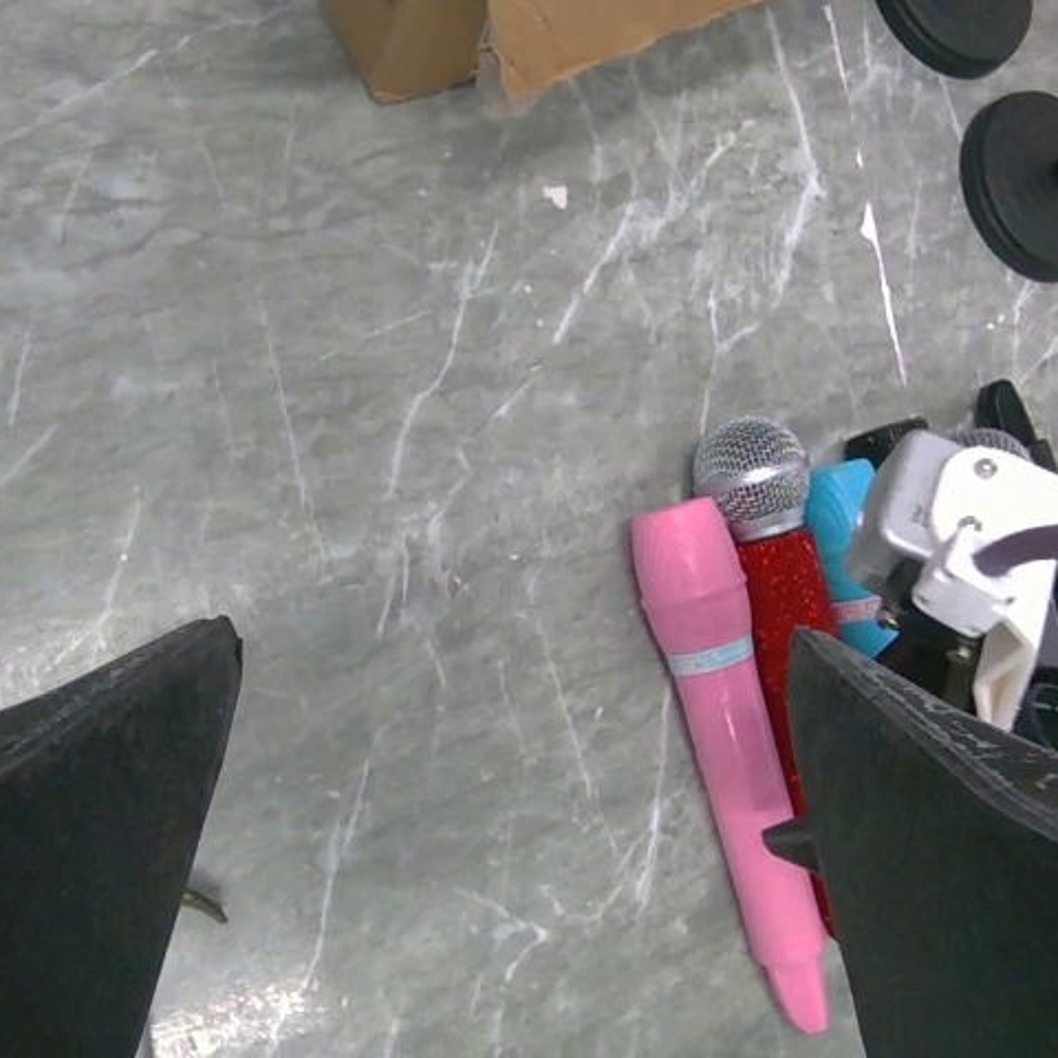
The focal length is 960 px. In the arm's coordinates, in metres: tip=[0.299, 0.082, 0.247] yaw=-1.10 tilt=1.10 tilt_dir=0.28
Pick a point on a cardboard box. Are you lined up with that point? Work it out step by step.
Cardboard box: at (417, 42)
Where the gripper would land if lowered straight down: (319, 677)
Offset right in the picture ≈ 0.017 m
Offset up in the picture ≈ 0.241 m
Picture right, in the arm's axes = (cos(yaw), sin(yaw)) = (cos(-1.10), sin(-1.10)) = (0.454, -0.891)
Picture up, in the arm's axes = (-sin(yaw), cos(yaw)) = (0.891, 0.454)
Move = offset right × picture right + offset up × picture up = 0.017 × (0.454, -0.891) + 0.241 × (0.891, 0.454) = (0.222, 0.094) m
New position = tip + move = (0.299, 0.082) + (0.222, 0.094) = (0.521, 0.176) m
Distance to move = √(0.222² + 0.094²) = 0.241 m
Lined up (within 0.02 m)? 0.241 ≥ 0.02, so no
